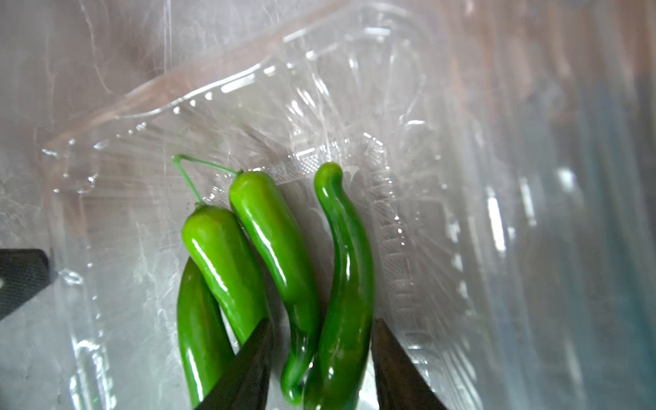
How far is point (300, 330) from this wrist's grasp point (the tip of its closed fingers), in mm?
10

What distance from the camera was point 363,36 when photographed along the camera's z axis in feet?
0.344

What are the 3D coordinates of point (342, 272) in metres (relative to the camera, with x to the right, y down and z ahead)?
(0.009, 0.028, 0.096)

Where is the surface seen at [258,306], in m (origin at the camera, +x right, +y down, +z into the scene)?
(-0.027, 0.042, 0.098)

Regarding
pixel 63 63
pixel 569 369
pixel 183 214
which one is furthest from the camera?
pixel 63 63

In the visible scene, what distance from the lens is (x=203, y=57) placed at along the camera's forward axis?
129mm

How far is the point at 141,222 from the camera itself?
0.145 metres

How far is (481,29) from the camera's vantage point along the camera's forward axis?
92mm

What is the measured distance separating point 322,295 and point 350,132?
0.074 metres

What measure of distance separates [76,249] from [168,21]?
0.158 meters

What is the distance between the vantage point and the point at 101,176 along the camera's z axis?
6.04 inches

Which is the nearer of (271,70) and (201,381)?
(201,381)

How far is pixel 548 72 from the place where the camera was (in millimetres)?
87

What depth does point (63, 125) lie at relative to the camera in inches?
6.40

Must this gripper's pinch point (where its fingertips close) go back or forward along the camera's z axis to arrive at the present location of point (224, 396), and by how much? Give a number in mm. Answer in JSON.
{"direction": "back", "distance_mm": 35}

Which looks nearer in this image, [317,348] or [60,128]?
[317,348]

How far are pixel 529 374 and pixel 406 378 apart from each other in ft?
0.220

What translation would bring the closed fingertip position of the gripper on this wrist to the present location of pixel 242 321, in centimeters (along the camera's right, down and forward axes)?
(-3.3, -0.4, 0.0)

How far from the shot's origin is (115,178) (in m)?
0.150

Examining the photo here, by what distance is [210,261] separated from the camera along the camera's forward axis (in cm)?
9.6

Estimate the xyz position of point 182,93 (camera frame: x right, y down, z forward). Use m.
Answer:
(-0.080, -0.058, 0.133)

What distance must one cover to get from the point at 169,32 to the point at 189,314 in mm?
146

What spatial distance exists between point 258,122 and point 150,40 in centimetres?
8.9

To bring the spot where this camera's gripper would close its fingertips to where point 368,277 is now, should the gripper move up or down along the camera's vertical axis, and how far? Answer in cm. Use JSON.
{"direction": "up", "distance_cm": 2.1}

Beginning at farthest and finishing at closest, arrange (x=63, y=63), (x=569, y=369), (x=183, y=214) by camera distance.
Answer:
(x=63, y=63)
(x=183, y=214)
(x=569, y=369)

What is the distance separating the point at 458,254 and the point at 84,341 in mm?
246

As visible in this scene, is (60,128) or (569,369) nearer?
(569,369)
